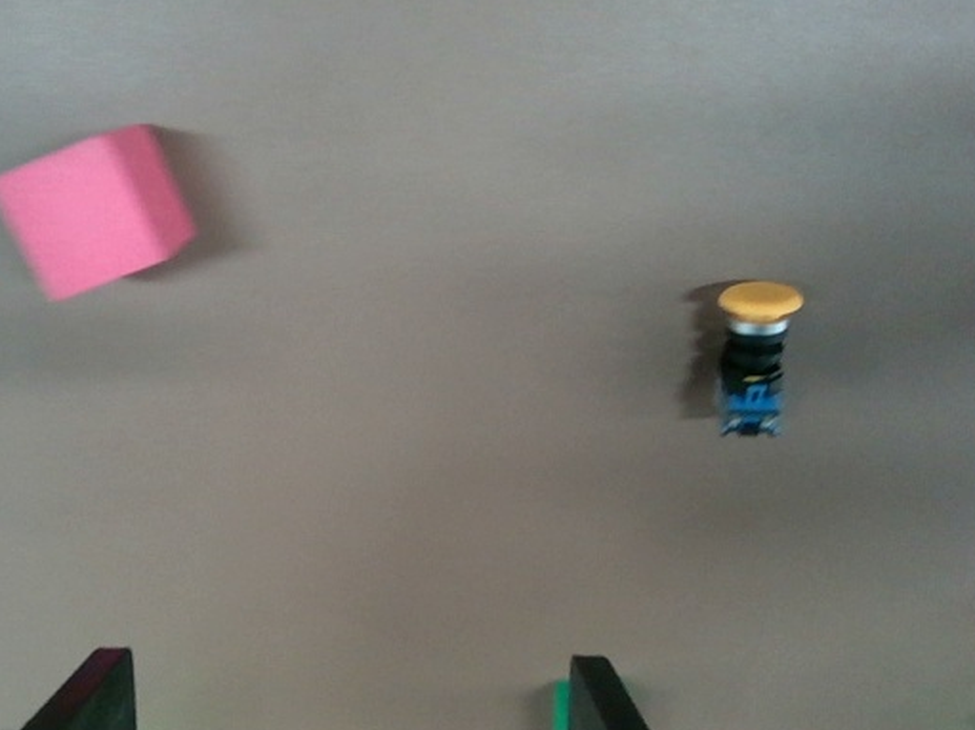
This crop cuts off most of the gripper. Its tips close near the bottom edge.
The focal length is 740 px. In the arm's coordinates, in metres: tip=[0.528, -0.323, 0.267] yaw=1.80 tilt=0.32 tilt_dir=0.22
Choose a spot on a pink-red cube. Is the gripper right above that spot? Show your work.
Pink-red cube: pixel (88, 206)
Where the gripper would land: (380, 332)
Error right in the image ≈ -0.127 m
Error up in the image ≈ 0.080 m
Image right, in the arm's axes = (cos(yaw), sin(yaw)) = (cos(1.80), sin(1.80)) = (-0.227, 0.974)
Image up, in the arm's axes = (-sin(yaw), cos(yaw)) = (-0.974, -0.227)
Move = error right · image right + error up · image up = -0.127 · (-0.227, 0.974) + 0.080 · (-0.974, -0.227) = (-0.049, -0.142) m
New position = tip + move = (0.528, -0.323) + (-0.049, -0.142) = (0.479, -0.465) m
Length of the move = √((-0.049)² + (-0.142)²) = 0.150 m
Lined up (within 0.02 m)? 0.150 ≥ 0.02, so no
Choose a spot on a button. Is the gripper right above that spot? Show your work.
Button: pixel (758, 357)
Where the gripper would land: (380, 332)
Error right in the image ≈ 0.200 m
Error up in the image ≈ -0.007 m
Image right, in the arm's axes = (cos(yaw), sin(yaw)) = (cos(1.80), sin(1.80)) = (-0.227, 0.974)
Image up, in the arm's axes = (-sin(yaw), cos(yaw)) = (-0.974, -0.227)
Move = error right · image right + error up · image up = 0.200 · (-0.227, 0.974) + (-0.007) · (-0.974, -0.227) = (-0.039, 0.196) m
New position = tip + move = (0.528, -0.323) + (-0.039, 0.196) = (0.489, -0.127) m
Length of the move = √((-0.039)² + 0.196²) = 0.200 m
Lined up (within 0.02 m)? 0.200 ≥ 0.02, so no
